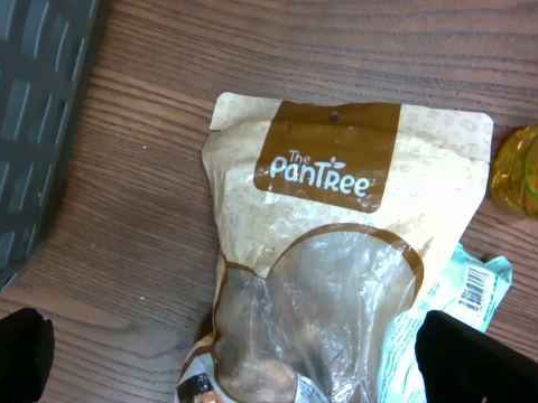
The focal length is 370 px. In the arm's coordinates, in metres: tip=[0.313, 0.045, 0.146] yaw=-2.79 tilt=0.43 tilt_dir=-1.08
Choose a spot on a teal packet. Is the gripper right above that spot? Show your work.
Teal packet: pixel (465, 294)
Spot straight below the gripper: (233, 256)
Gap right in the picture: about 0.138 m
Gap up in the picture: about -0.024 m
Picture right, in the arm's axes = (cos(yaw), sin(yaw)) = (cos(-2.79), sin(-2.79)) = (-0.939, -0.344)
Picture up, in the arm's axes = (-sin(yaw), cos(yaw)) = (0.344, -0.939)
Move = gap right * picture right + gap up * picture up = 0.138 * (-0.939, -0.344) + (-0.024) * (0.344, -0.939) = (-0.138, -0.025) m
Target = tip + move = (0.313, 0.045) + (-0.138, -0.025) = (0.175, 0.020) m
Length of the move = sqrt((-0.138)^2 + (-0.025)^2) = 0.140 m
Lined up (within 0.02 m)? 0.140 >= 0.02, so no
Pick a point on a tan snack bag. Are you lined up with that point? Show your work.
Tan snack bag: pixel (349, 183)
Spot straight below the gripper: (233, 256)
Gap right in the picture: about 0.061 m
Gap up in the picture: about 0.042 m
Picture right, in the arm's axes = (cos(yaw), sin(yaw)) = (cos(-2.79), sin(-2.79)) = (-0.939, -0.344)
Picture up, in the arm's axes = (-sin(yaw), cos(yaw)) = (0.344, -0.939)
Move = gap right * picture right + gap up * picture up = 0.061 * (-0.939, -0.344) + 0.042 * (0.344, -0.939) = (-0.043, -0.060) m
Target = tip + move = (0.313, 0.045) + (-0.043, -0.060) = (0.270, -0.015) m
Length of the move = sqrt((-0.043)^2 + (-0.060)^2) = 0.074 m
Lined up (within 0.02 m)? 0.074 >= 0.02, so no
